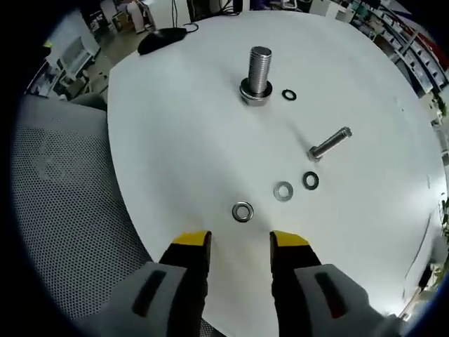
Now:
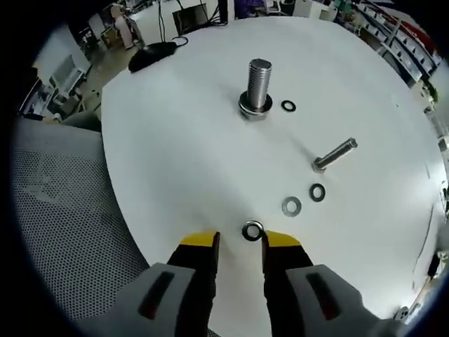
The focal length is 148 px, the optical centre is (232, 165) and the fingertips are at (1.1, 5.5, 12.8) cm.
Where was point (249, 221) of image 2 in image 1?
[240, 201]
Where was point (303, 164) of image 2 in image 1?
[299, 152]
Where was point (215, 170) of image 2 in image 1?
[212, 150]
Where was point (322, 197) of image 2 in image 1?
[315, 186]
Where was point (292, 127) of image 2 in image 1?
[291, 115]
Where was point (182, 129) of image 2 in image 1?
[185, 111]
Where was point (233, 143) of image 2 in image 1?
[231, 126]
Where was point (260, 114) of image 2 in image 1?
[259, 99]
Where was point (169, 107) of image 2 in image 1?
[174, 89]
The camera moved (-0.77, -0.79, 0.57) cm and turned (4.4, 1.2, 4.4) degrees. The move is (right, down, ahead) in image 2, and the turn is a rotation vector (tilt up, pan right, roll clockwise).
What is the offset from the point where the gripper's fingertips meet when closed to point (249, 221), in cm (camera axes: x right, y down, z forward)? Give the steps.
Same point in image 1: (240, 201)
Lens distortion: small
Without the rotation = (240, 201) rotated by (-4.4, -1.2, -4.4) degrees = (240, 213)
Disparity in x = 240 − 249 = -9 px, too small to triangulate
Estimated depth ≈ 13.1 cm
Right of the camera ≈ 1.6 cm
Down from the camera ≈ 5.2 cm
From the fingertips = (right, down, depth) − fingertips = (1.6, 5.2, 13.1) − (1.1, 5.5, 12.8) = (0.5, -0.3, 0.3) cm
Between the fingers? yes
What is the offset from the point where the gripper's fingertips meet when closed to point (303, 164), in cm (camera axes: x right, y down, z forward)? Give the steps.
Same point in image 1: (299, 152)
Lens distortion: small
Without the rotation = (299, 152) rotated by (-4.4, -1.2, -4.4) degrees = (294, 159)
Disparity in x = 294 − 303 = -9 px, too small to triangulate
Estimated depth ≈ 14.5 cm
Right of the camera ≈ 7.6 cm
Down from the camera ≈ -0.1 cm
From the fingertips = (right, down, depth) − fingertips = (7.6, -0.1, 14.5) − (1.1, 5.5, 12.8) = (6.5, -5.6, 1.7) cm
Between the fingers? no
